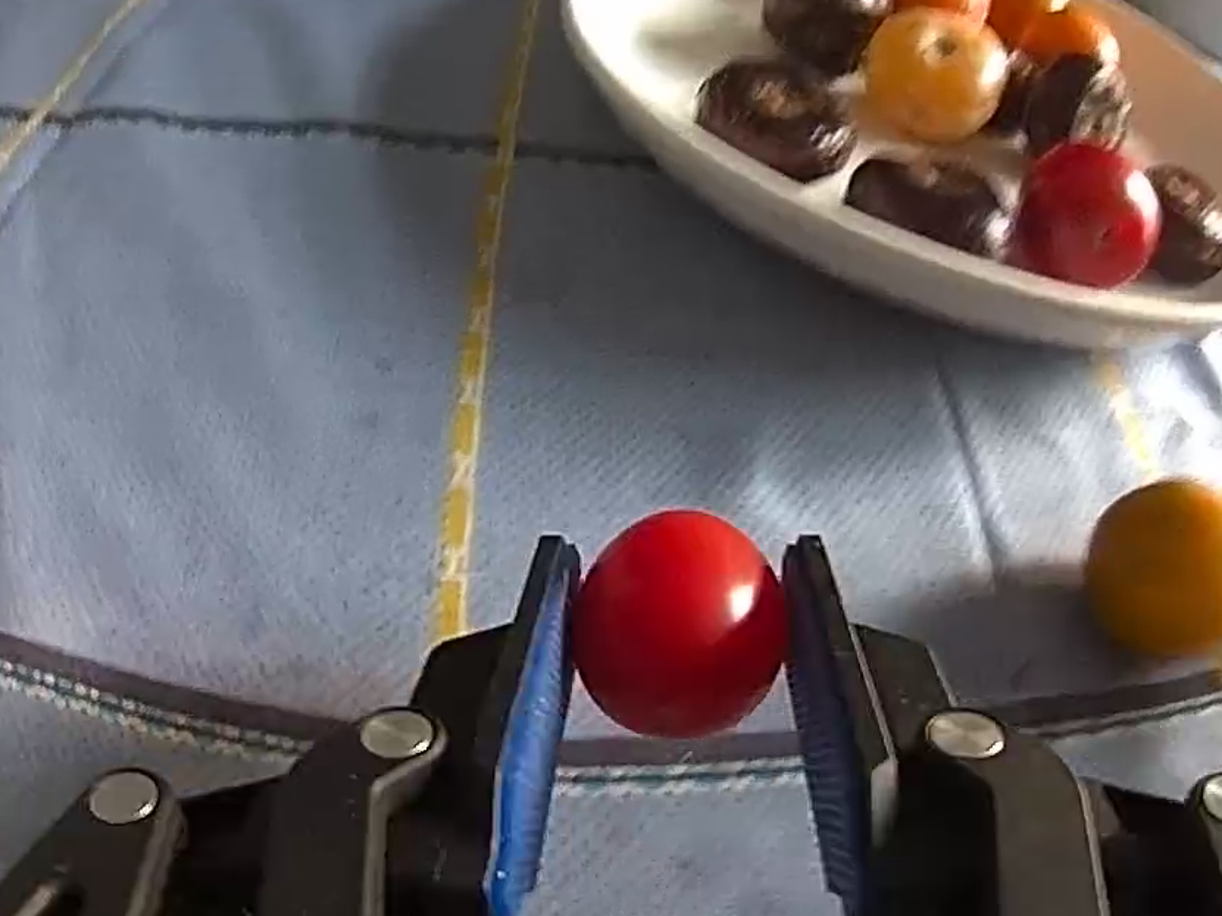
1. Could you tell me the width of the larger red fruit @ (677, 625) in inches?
1.1 inches
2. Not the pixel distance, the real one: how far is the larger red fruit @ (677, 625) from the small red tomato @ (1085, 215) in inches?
6.1 inches
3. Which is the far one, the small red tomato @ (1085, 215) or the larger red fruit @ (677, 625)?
the small red tomato
